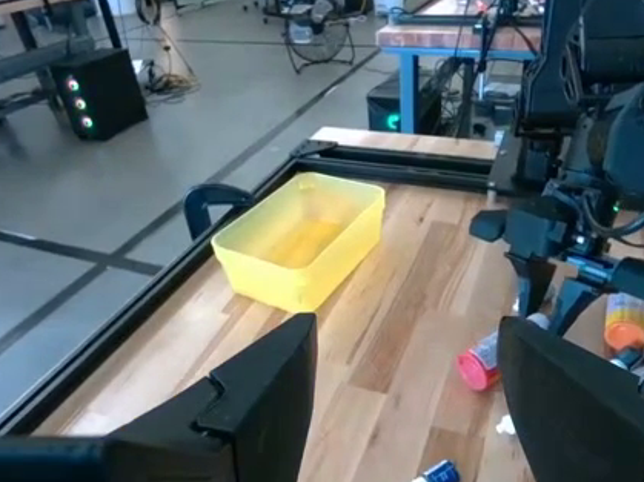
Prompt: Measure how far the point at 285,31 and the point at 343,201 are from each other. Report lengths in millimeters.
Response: 4809

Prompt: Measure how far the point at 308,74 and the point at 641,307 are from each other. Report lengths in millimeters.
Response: 4258

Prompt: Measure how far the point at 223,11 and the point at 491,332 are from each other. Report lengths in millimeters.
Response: 6608

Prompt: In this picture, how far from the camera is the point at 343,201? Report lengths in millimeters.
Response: 646

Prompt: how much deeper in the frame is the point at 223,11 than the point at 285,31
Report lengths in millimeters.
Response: 1266

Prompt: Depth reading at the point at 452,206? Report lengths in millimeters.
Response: 681

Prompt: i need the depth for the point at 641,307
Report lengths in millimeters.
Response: 436

